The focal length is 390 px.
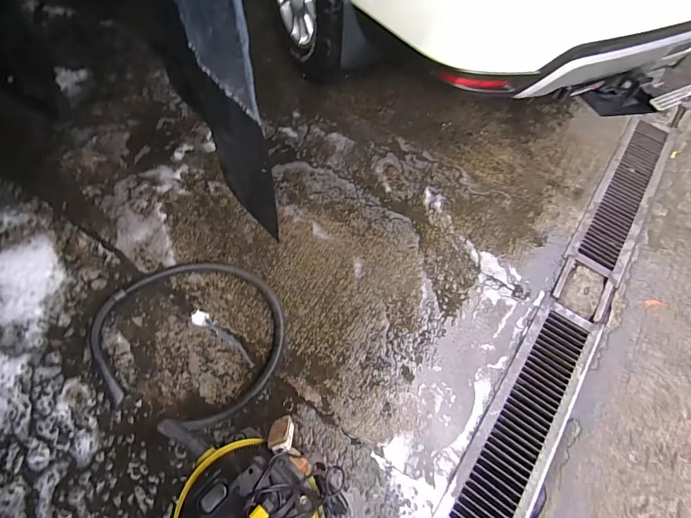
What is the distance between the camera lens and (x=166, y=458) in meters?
1.146

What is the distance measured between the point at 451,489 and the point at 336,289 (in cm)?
73.4

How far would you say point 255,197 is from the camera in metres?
1.261

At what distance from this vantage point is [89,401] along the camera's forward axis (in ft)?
3.908

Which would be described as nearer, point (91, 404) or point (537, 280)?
point (91, 404)

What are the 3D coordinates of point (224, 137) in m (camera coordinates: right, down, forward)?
(-0.369, -0.370, 1.173)

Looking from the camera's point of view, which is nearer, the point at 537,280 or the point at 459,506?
the point at 459,506

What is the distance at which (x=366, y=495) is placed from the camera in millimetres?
1142

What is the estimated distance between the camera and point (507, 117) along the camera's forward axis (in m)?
1.896

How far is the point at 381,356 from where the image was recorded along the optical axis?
1.332 m

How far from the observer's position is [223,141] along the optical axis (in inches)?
47.32

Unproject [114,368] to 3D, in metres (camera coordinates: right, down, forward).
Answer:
(-0.743, 0.351, 1.236)

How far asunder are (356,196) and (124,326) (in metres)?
0.987

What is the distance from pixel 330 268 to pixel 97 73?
1483 millimetres

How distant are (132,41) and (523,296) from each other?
215.0 centimetres

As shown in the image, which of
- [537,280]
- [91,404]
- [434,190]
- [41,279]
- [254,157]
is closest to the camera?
[254,157]

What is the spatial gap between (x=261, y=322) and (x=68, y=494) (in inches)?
27.87

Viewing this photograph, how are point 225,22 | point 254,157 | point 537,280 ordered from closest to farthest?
1. point 225,22
2. point 254,157
3. point 537,280

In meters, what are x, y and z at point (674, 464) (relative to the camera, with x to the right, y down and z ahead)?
(1.044, 0.653, 1.224)

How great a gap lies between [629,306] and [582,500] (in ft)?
2.427

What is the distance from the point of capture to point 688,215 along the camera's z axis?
5.689 ft

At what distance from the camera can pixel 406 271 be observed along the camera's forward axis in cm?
148.9

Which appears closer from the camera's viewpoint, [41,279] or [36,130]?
[41,279]
